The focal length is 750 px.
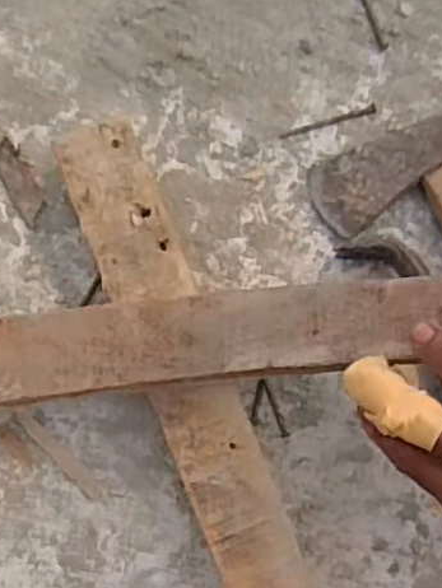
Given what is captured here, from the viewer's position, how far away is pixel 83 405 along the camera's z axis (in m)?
0.513

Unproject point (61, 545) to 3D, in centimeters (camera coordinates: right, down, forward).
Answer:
(-11.0, 17.2, 49.1)

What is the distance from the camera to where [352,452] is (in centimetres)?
51.5

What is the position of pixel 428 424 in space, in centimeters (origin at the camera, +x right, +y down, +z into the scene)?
(10.9, 6.8, 38.5)

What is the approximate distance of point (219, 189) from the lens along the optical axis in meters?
0.558

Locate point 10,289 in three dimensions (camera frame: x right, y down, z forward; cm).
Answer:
(-14.8, -0.1, 53.7)

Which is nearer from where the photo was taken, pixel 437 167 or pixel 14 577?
pixel 14 577

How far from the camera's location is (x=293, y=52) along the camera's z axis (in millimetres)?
589

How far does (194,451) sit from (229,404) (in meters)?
0.038

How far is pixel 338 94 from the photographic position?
22.84 inches

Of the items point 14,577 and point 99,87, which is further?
point 99,87

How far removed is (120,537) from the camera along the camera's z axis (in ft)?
1.626

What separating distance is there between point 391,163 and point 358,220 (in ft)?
0.145

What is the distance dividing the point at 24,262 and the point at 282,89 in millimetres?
223

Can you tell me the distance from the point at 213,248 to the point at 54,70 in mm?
170

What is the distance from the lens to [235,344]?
44.8 cm

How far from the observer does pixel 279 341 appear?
445 millimetres

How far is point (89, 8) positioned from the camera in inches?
23.29

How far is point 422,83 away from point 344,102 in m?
0.059
